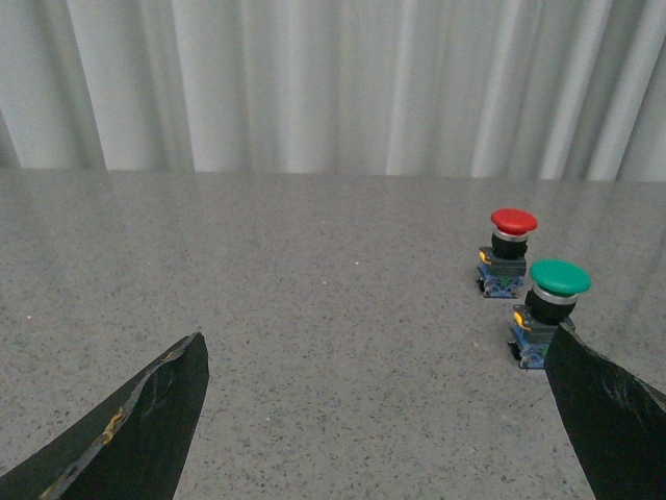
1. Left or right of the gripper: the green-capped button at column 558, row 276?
right
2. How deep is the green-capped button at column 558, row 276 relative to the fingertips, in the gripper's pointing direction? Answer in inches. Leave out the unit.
5.9
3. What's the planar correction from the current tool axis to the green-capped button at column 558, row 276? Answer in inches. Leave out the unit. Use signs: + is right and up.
[5.4, -3.2]
